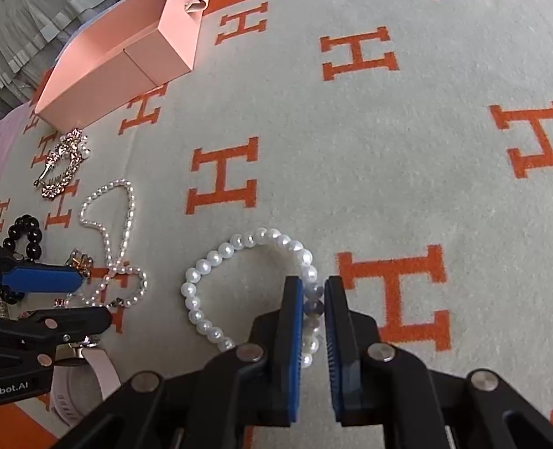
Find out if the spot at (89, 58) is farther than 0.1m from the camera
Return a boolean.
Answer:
true
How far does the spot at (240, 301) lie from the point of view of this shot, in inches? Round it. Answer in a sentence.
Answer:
The spot at (240, 301) lies at roughly 6in from the camera.
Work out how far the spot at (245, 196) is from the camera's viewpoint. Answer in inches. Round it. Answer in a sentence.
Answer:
The spot at (245, 196) has a depth from the camera of 7in.
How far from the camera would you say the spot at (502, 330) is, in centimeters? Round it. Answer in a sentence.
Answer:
The distance between the lens and the spot at (502, 330) is 11cm.
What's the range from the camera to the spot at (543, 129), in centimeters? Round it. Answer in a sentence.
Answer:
The distance between the lens and the spot at (543, 129) is 12cm.
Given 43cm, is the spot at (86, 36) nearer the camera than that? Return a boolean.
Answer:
true
